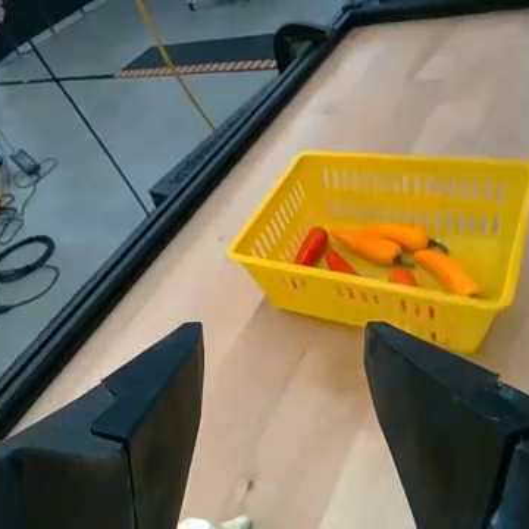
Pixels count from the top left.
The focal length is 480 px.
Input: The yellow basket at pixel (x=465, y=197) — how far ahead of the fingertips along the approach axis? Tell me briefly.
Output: Something like 19.5 centimeters.
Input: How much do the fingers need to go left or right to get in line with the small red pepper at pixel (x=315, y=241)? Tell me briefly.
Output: Looks like 4.0 centimeters to the right.
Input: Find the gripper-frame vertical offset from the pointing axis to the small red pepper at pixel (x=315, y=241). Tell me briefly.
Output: It's 4.0 centimeters down in the gripper's frame.
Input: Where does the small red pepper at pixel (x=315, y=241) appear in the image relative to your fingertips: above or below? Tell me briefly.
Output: The small red pepper at pixel (x=315, y=241) appears above the fingertips in the image.
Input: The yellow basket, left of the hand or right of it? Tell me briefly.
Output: Right, I think.
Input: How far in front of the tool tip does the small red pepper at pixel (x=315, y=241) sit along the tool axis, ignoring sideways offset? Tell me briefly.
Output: I'd say 22.1 centimeters.
